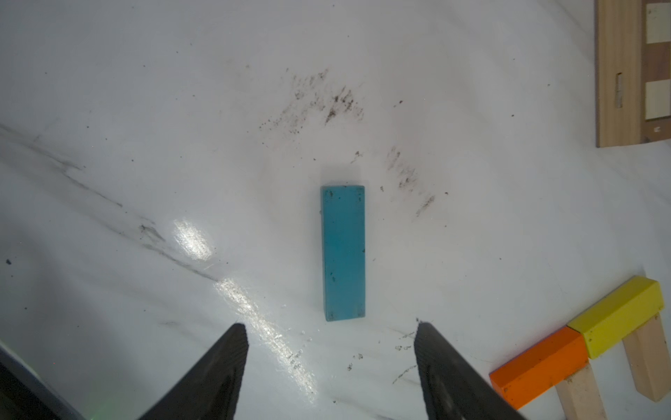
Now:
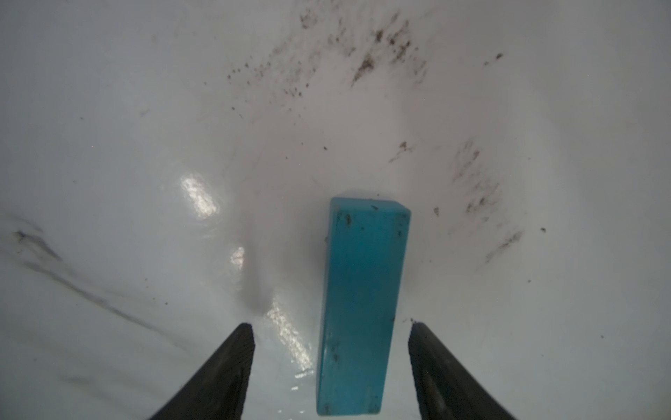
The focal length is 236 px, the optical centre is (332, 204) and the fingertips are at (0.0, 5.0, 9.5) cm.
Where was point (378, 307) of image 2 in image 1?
[353, 243]
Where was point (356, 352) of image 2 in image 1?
[345, 275]
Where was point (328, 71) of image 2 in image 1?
[312, 119]
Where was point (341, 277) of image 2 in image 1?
[330, 227]
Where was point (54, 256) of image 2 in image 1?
[161, 239]
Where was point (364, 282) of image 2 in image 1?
[344, 229]
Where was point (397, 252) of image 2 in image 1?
[360, 209]
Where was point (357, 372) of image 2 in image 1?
[347, 288]
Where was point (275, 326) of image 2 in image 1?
[293, 270]
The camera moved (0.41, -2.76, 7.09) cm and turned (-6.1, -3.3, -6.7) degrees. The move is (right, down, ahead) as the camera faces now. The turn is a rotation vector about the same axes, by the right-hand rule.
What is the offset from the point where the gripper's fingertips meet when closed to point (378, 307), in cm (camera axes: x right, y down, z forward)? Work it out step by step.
Match in image 1: (353, 243)
Lens distortion: small
With the camera's turn undone = (353, 243) rotated by (6.1, 3.3, 6.7) degrees = (363, 221)
Parallax in y = 221 - 307 = -86 px
Pixels from centre = 221 - 204 = 17 px
Depth = (focal length * move down - pixels from centre * move ahead) / parallax = (236 * (-2.76) - 17 * 7.09) / (-86) = (-651.36 - 120.53) / (-86) = -771.89 / (-86) = 9.0 cm
Right of the camera: about 1.7 cm
Down from the camera: about 3.7 cm
Offset = (right, down, depth) - fingertips = (1.7, 3.7, 9.0) - (0.0, 5.0, 9.5) = (1.7, -1.3, -0.5) cm
Between the fingers? maybe
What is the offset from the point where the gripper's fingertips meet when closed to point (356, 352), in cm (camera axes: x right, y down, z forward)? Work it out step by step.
Match in image 1: (345, 275)
Lens distortion: small
With the camera's turn undone = (345, 275) rotated by (6.1, 3.3, 6.7) degrees = (351, 250)
Parallax in y = 250 - 352 = -102 px
Pixels from centre = 250 - 204 = 46 px
Depth = (focal length * move down - pixels from centre * move ahead) / parallax = (236 * (-2.76) - 46 * 7.09) / (-102) = (-651.36 - 326.14) / (-102) = -977.5 / (-102) = 9.6 cm
Right of the camera: about 1.0 cm
Down from the camera: about 5.6 cm
Offset = (right, down, depth) - fingertips = (1.0, 5.6, 9.6) - (0.0, 5.0, 9.5) = (1.0, 0.6, 0.1) cm
Between the fingers? yes
